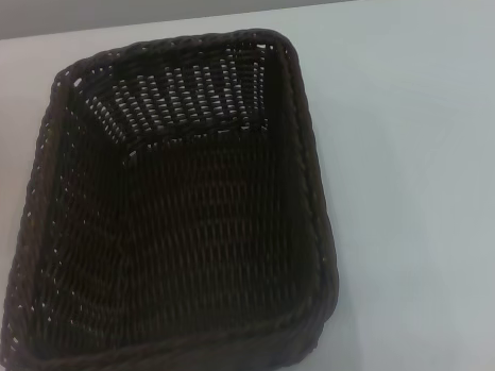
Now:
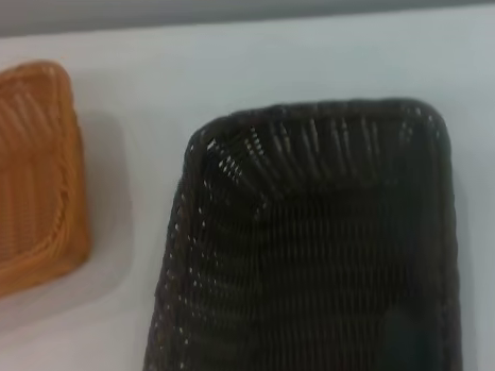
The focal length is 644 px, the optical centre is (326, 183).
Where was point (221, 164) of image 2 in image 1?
[87, 102]
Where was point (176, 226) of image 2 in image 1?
[46, 140]
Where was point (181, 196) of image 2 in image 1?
[49, 119]
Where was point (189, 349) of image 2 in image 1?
[64, 242]
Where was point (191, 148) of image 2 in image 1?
[58, 84]
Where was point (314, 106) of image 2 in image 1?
[171, 43]
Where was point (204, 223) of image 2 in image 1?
[73, 145]
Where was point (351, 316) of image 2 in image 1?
[223, 225]
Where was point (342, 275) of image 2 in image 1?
[212, 196]
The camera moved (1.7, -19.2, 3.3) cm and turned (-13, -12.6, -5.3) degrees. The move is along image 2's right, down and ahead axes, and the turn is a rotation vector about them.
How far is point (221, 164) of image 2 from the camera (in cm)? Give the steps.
In image 1: (87, 102)
Lens distortion: small
Corrected for the turn = (87, 102) rotated by (13, 12.6, 5.3) degrees = (245, -61)
Disparity in y = -61 - 164 = -225 px
Pixels from centre = -61 - 183 = -244 px
Depth = (focal length * move down - pixels from centre * move ahead) / disparity = (644 * (-19.2) - (-244) * 3.3) / (-225) = (-12364.8 - (-805.2)) / (-225) = -11559.6 / (-225) = 51.4 cm
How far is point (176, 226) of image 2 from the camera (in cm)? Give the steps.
In image 1: (46, 140)
Lens distortion: small
Corrected for the turn = (46, 140) rotated by (13, 12.6, 5.3) degrees = (205, -23)
Disparity in y = -23 - 226 = -249 px
Pixels from centre = -23 - 183 = -206 px
Depth = (focal length * move down - pixels from centre * move ahead) / disparity = (644 * (-19.2) - (-206) * 3.3) / (-249) = (-12364.8 - (-679.8)) / (-249) = -11685 / (-249) = 46.9 cm
